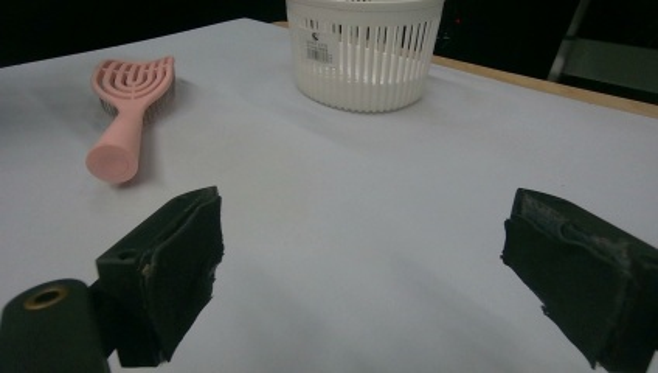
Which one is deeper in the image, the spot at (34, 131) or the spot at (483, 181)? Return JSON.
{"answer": "spot at (34, 131)"}
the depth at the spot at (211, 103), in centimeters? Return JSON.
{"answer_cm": 36.2}
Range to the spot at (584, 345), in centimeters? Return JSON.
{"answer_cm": 6.7}
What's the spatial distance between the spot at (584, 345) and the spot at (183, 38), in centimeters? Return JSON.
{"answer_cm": 63.3}
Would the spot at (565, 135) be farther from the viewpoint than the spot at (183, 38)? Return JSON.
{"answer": false}
